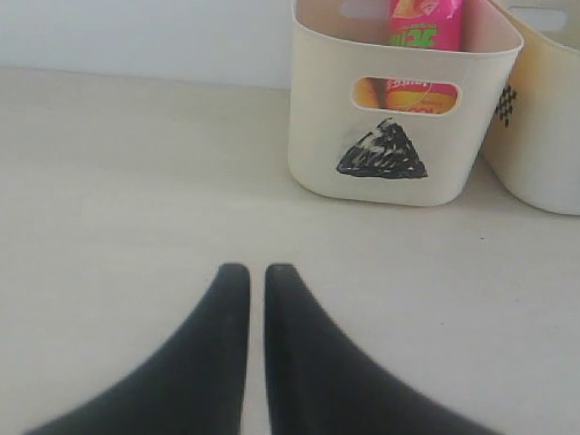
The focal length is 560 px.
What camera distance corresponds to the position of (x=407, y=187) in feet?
1.562

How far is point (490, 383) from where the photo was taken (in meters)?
0.354

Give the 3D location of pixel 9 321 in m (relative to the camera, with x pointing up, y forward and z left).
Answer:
(-0.064, 0.350, 0.173)

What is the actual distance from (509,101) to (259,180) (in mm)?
227

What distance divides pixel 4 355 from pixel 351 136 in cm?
28.4

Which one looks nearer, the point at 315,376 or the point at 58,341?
the point at 315,376

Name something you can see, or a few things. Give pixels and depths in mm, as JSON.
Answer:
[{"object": "triangle bin", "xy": [318, 96], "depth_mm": 436}]

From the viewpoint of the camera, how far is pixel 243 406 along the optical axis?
32.2 centimetres

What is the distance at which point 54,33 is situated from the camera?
2.074ft

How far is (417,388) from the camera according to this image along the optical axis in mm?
345

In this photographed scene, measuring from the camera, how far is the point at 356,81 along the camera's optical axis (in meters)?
0.415

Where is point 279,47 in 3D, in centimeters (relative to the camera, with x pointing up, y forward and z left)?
(19.6, 64.3, 1.2)

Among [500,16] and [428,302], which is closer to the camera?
[428,302]

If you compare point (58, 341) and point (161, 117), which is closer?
point (58, 341)

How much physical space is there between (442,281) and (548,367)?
8.6cm

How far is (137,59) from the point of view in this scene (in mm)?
651

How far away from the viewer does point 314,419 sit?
0.063 meters

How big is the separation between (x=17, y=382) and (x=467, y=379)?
0.259m
